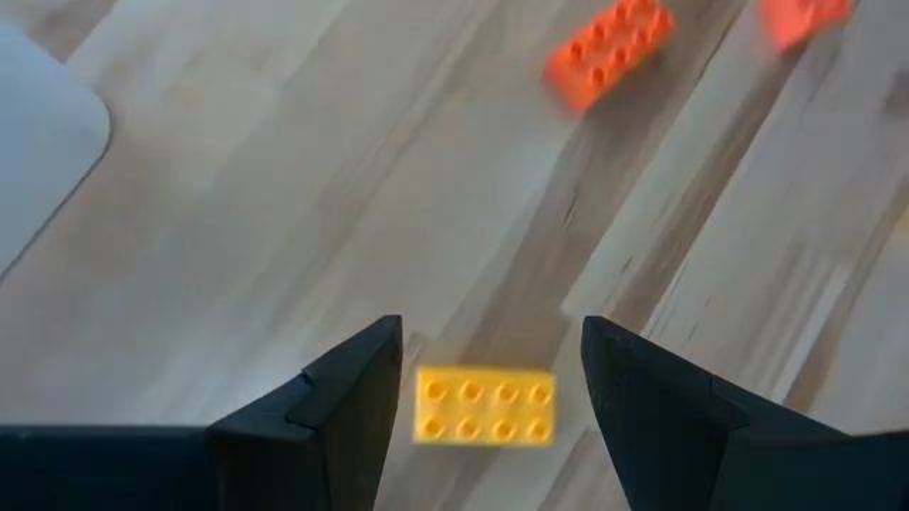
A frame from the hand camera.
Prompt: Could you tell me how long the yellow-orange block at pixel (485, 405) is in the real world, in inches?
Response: About 2.5 inches

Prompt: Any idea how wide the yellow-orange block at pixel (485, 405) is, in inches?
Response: About 1.3 inches

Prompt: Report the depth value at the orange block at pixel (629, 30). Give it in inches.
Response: About 9.0 inches

